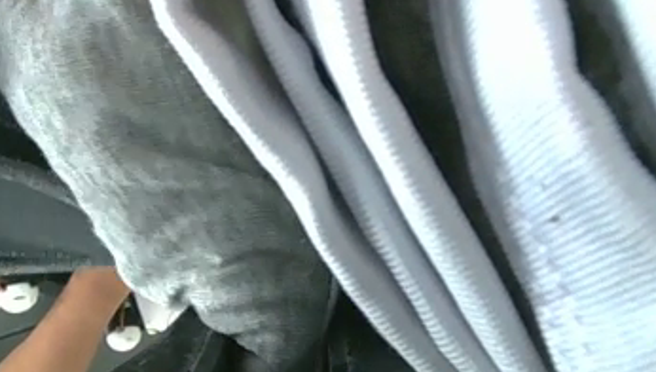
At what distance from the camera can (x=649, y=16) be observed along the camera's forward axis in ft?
0.213

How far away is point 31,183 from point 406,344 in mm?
61

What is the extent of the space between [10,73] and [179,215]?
33 mm

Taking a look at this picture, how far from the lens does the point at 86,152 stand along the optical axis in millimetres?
111

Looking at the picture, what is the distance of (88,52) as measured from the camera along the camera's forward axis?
0.357 feet

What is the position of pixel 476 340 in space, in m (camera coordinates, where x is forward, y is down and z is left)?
(0.093, 0.018, -0.017)

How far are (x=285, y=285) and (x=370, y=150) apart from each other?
0.102 ft

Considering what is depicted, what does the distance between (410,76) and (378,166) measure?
0.010 meters

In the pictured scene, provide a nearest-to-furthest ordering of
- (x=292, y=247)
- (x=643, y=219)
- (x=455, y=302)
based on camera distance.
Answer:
(x=643, y=219)
(x=455, y=302)
(x=292, y=247)

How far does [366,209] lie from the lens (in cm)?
9.2

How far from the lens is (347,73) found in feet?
0.282

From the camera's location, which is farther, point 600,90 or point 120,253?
point 120,253

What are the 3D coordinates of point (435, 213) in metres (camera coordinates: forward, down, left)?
(0.085, 0.003, -0.011)

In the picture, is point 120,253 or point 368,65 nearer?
point 368,65

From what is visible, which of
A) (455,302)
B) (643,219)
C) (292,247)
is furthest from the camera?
(292,247)

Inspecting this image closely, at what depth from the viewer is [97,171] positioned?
0.367 feet

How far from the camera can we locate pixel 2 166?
117mm

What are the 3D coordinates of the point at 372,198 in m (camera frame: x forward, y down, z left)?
(0.092, 0.001, -0.005)

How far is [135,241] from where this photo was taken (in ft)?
0.373

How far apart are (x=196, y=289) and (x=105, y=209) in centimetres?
1.7

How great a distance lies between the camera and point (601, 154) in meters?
0.069

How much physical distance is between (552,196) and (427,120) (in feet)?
0.065
